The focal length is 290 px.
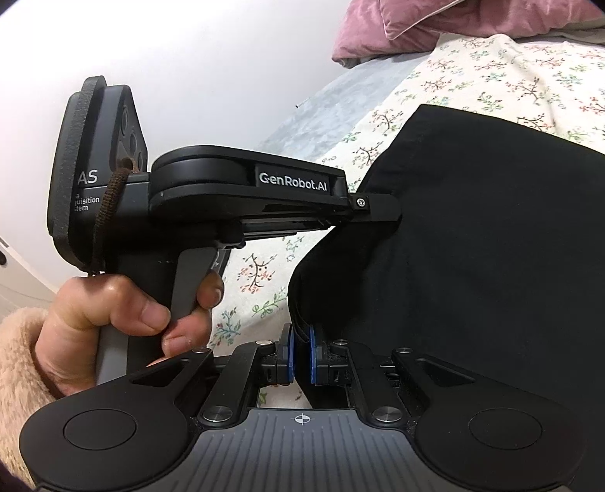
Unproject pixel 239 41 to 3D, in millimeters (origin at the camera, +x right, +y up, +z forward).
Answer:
(-214, 701, 796)

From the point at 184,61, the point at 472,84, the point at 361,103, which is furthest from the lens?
the point at 184,61

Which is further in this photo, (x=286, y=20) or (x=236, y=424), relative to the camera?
(x=286, y=20)

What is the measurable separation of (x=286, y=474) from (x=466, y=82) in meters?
0.466

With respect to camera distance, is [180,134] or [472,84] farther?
[180,134]

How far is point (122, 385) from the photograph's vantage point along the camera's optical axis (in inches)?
2.39

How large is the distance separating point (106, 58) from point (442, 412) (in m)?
1.151

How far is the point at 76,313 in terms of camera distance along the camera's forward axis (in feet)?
0.291

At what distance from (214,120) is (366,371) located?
98.5cm

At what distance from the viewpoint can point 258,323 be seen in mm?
240

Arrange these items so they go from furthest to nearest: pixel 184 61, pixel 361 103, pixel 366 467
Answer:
pixel 184 61, pixel 361 103, pixel 366 467

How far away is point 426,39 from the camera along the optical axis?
1.509ft

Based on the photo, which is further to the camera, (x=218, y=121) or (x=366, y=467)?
(x=218, y=121)

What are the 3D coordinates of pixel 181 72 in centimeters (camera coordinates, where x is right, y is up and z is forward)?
(-40.4, 58.5, 78.1)

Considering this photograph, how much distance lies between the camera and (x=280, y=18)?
31.09 inches

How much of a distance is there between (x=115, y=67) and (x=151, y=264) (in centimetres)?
102.2

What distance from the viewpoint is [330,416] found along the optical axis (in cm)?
5.6

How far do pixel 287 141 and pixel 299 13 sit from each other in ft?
2.250

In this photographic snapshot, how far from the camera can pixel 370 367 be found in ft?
0.244

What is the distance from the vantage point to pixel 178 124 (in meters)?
0.852

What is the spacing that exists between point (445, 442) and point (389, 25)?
678 millimetres

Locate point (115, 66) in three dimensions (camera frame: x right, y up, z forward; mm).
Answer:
(-632, 618, 687)

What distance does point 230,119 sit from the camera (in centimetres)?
89.8
